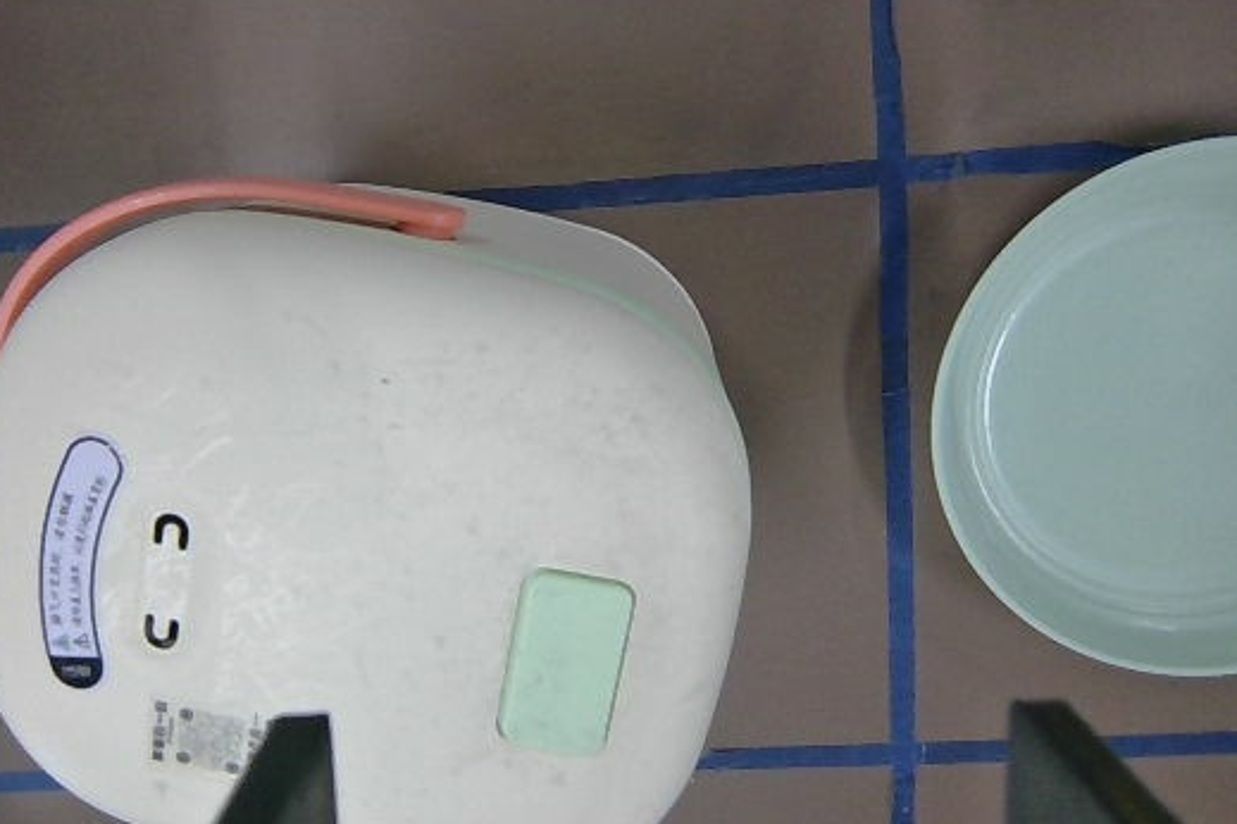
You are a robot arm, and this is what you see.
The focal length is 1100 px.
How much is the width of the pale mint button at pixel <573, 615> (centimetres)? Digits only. 2.6
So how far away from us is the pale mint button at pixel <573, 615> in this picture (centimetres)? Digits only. 24.8
